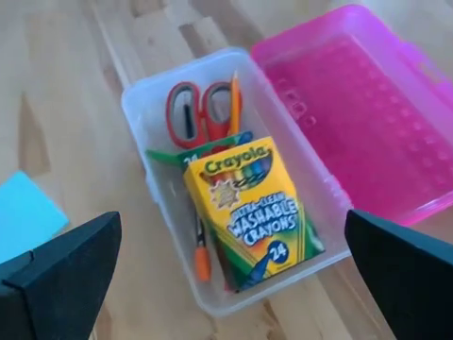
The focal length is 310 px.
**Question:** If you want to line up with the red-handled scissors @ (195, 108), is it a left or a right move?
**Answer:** left

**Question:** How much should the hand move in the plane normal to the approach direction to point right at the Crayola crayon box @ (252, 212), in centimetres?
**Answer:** right 2.1 and down 4.8

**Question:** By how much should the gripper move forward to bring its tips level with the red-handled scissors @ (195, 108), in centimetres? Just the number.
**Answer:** 20.0

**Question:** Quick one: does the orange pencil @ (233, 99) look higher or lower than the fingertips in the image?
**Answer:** higher

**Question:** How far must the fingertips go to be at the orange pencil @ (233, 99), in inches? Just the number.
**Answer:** 7.7

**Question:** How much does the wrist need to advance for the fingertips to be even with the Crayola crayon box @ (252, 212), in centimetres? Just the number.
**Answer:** 9.7

